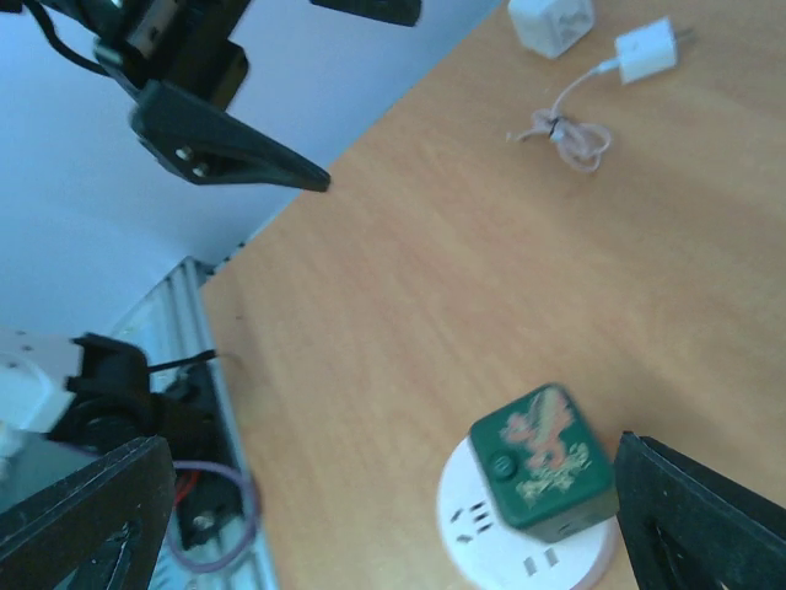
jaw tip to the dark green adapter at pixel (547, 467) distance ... 0.152 m
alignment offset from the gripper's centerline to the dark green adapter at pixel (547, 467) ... 0.071 m right, 0.097 m down
